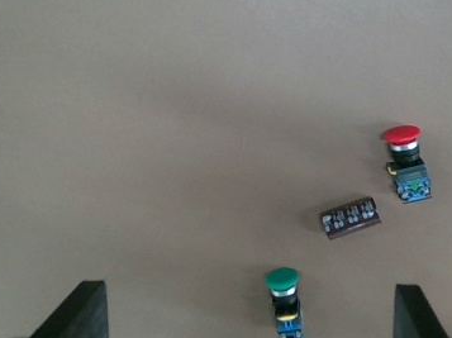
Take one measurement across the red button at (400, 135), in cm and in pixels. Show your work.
Real size ≈ 3.7 cm
Endpoints: (384, 135), (419, 135)
Apparent size = 419 - 384 = 35 px
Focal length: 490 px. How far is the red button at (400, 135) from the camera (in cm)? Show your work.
Depth = focal length × real size / apparent size = 490 × 3.7 / 35 = 51.8 cm
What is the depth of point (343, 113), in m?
0.54
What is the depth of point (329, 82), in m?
0.53
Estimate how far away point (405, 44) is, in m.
0.53
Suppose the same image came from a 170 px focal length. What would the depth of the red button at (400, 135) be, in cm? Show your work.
Depth = focal length × real size / apparent size = 170 × 3.7 / 35 = 18.0 cm
